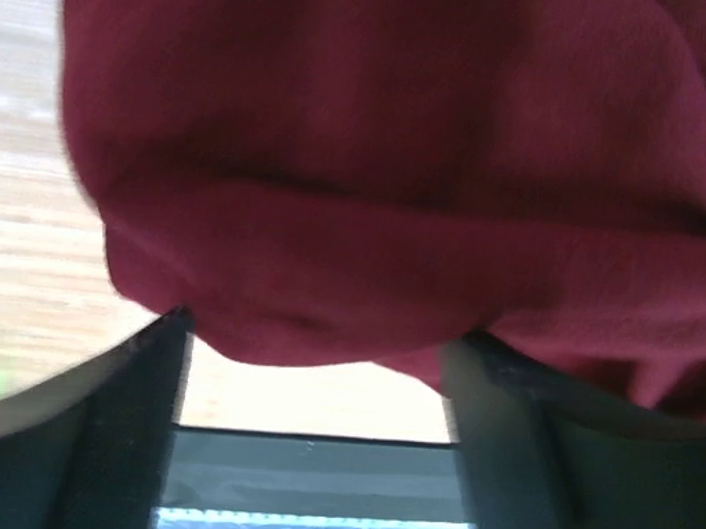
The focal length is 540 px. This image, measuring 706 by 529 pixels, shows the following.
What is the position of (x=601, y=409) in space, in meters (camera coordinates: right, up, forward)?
(0.037, -0.022, 0.082)

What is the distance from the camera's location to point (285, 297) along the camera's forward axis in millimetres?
128

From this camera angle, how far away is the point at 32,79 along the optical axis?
146mm

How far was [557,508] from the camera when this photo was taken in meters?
0.081

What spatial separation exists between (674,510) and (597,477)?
12 millimetres

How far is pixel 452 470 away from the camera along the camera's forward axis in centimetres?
34.3

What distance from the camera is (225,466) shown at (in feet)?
1.063

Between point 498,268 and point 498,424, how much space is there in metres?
0.037

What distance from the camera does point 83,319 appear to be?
22.4cm

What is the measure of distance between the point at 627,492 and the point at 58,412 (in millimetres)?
76

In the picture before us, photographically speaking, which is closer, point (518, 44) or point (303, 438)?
point (518, 44)

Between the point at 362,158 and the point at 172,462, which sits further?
the point at 172,462

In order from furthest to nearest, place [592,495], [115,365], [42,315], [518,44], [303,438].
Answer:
1. [303,438]
2. [42,315]
3. [518,44]
4. [115,365]
5. [592,495]

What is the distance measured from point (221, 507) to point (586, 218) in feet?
1.079

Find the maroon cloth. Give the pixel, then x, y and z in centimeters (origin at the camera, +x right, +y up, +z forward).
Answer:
(412,127), at (1.4, 3.2, 12.8)

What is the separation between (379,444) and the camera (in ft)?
1.042

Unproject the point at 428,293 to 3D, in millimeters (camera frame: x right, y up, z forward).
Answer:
(18, -7, 128)

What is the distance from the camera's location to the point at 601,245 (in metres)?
0.130
